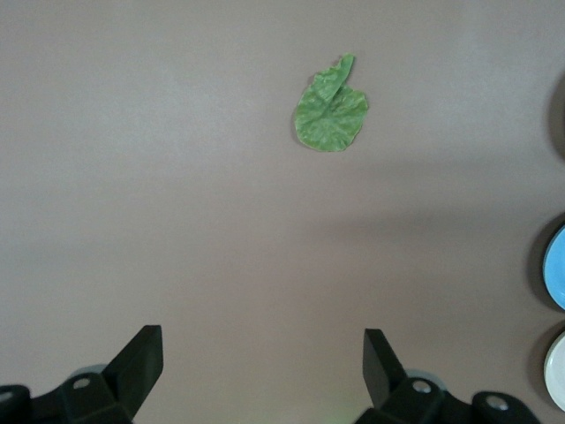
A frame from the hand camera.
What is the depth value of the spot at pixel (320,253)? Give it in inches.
23.0 inches

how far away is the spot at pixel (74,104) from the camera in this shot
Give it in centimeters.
54.5 centimeters

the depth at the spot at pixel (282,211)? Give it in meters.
0.572 meters

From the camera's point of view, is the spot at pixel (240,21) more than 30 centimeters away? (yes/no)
yes

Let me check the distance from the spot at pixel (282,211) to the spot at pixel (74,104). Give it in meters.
0.377 meters

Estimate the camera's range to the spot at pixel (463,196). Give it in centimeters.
55.8 centimeters

